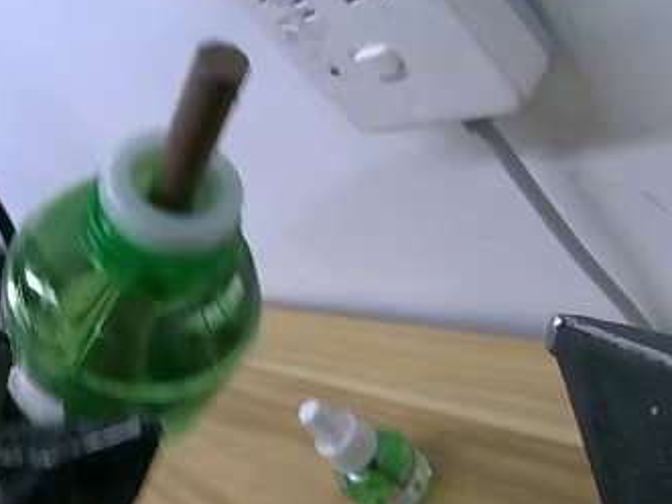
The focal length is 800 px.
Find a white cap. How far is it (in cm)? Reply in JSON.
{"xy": [346, 439], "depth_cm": 40.5}
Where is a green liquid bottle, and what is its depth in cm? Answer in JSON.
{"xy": [132, 303], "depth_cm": 12.3}
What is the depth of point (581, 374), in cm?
9.7
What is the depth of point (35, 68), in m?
0.546
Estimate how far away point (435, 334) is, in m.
0.501
